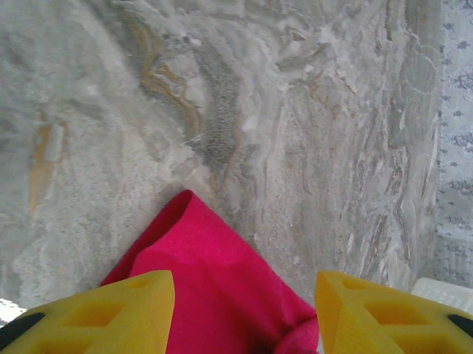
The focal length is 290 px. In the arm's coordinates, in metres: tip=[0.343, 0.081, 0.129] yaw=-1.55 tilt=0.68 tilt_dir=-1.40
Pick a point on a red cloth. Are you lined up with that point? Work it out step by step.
Red cloth: pixel (235, 307)
Where the gripper would land if lowered vertically: (126, 184)
Gap right in the picture ≈ 0.077 m
Gap up in the picture ≈ -0.141 m
Picture right, in the arm's axes = (cos(yaw), sin(yaw)) = (cos(-1.55), sin(-1.55)) = (0.021, -1.000)
Picture up, in the arm's axes = (-sin(yaw), cos(yaw)) = (1.000, 0.021)
Move = gap right × picture right + gap up × picture up = 0.077 × (0.021, -1.000) + (-0.141) × (1.000, 0.021) = (-0.139, -0.080) m
New position = tip + move = (0.343, 0.081) + (-0.139, -0.080) = (0.204, 0.001) m
Distance to move = √((-0.139)² + (-0.080)²) = 0.160 m
Lined up (within 0.02 m)? 0.160 ≥ 0.02, so no
